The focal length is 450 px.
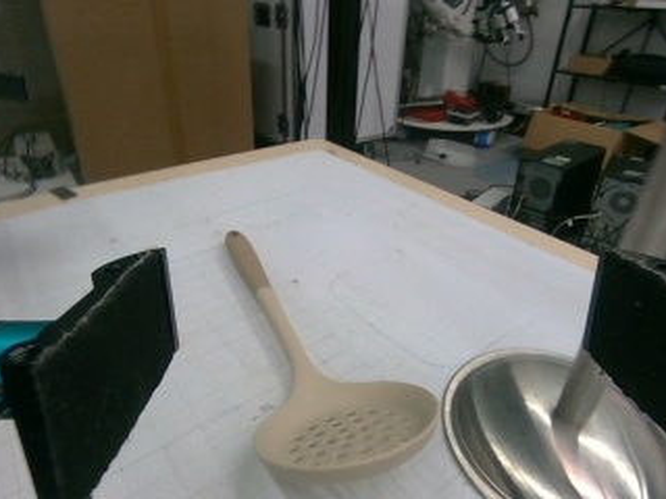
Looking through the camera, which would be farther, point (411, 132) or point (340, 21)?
point (411, 132)

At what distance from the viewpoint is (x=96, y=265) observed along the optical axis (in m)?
0.43

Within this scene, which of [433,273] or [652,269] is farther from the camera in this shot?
[433,273]

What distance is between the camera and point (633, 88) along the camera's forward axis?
2.66 meters

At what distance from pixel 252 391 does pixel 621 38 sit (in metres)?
3.43

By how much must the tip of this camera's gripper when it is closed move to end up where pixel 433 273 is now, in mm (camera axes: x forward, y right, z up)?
(324, 89, -17)

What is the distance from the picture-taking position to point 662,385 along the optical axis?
0.234ft

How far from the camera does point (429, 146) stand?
8.958ft

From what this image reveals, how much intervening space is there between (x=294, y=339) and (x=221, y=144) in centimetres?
189.7

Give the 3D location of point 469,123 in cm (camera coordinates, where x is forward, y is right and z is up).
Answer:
(280.1, 84.3, 78.1)

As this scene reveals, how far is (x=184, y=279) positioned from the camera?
1.367 ft

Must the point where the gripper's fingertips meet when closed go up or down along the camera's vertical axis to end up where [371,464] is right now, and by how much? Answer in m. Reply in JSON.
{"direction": "down", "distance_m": 0.087}

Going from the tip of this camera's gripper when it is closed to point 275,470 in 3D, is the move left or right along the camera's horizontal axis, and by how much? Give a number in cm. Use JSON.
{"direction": "left", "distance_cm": 3.6}

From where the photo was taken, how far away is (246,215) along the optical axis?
1.759ft

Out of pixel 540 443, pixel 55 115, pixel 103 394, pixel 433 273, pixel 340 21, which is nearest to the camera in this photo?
pixel 103 394

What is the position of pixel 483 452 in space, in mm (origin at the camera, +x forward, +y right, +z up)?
(264, 88, -119)

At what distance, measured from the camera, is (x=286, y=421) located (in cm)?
27.1

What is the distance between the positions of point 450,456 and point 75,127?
1.99m

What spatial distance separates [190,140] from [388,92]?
1192mm

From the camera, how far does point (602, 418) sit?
0.910ft

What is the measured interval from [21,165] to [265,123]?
3.820 feet

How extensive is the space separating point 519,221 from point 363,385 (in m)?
1.60

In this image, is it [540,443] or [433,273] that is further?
[433,273]

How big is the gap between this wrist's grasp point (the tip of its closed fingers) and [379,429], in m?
0.17

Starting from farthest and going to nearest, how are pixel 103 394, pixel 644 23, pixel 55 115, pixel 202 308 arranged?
pixel 644 23 > pixel 55 115 > pixel 202 308 > pixel 103 394

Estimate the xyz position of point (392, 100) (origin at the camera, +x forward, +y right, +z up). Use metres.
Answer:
(2.622, 0.343, 0.864)

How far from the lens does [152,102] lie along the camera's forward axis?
186.1cm
